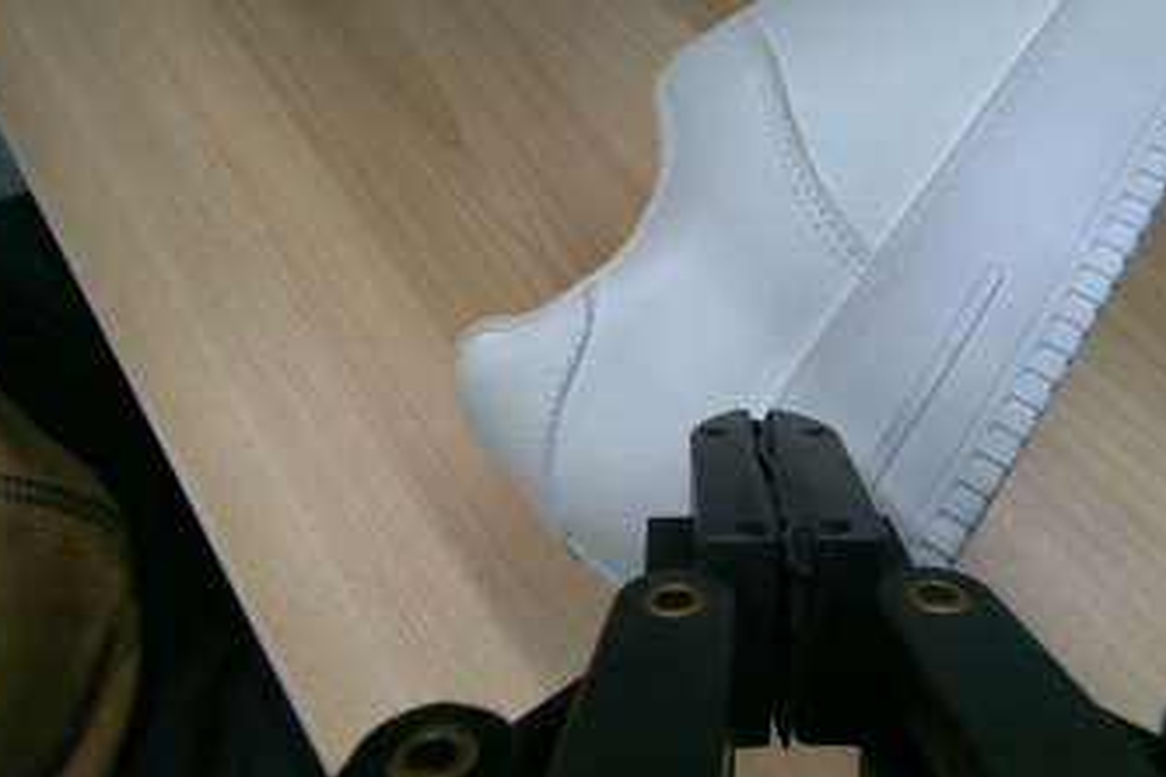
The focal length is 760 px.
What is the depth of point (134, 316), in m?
0.228
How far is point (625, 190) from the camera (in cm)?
23.7
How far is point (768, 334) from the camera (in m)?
0.125
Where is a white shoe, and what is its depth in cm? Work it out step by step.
Location: (926, 148)
Edges: (664, 128), (1067, 361)
Apparent span = sqrt((1067 - 664)^2 + (361 - 128)^2) = 466 px
Actual span ≈ 8.6 cm
Distance = focal length * actual span / apparent span = 760 * 8.6 / 466 = 14.0 cm
